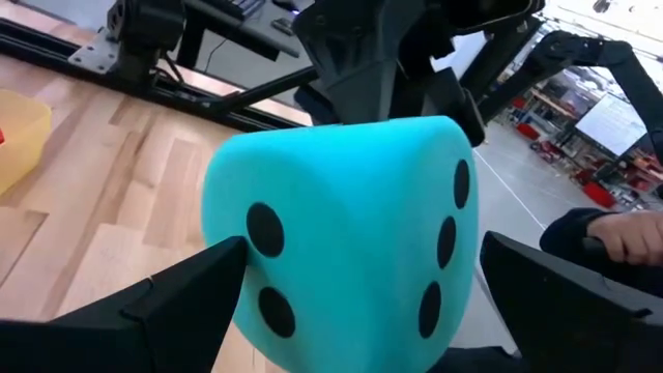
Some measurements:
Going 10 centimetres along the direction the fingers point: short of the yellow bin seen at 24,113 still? Yes.
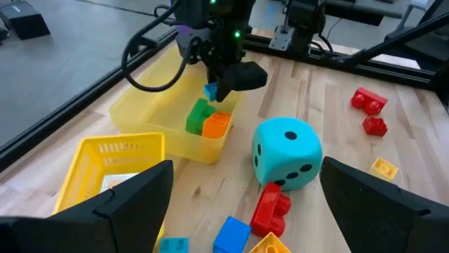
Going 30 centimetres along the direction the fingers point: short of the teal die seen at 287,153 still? No.
